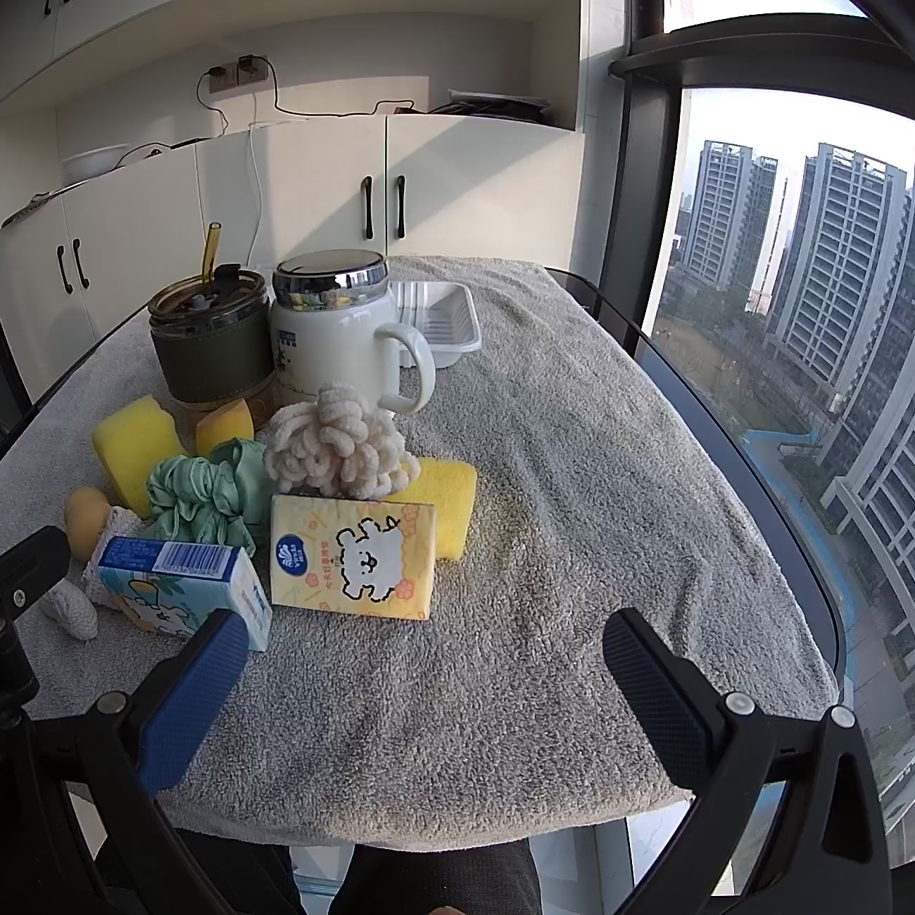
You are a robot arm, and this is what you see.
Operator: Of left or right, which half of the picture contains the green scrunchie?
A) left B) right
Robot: A)
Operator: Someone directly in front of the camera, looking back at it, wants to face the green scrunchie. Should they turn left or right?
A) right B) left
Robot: A)
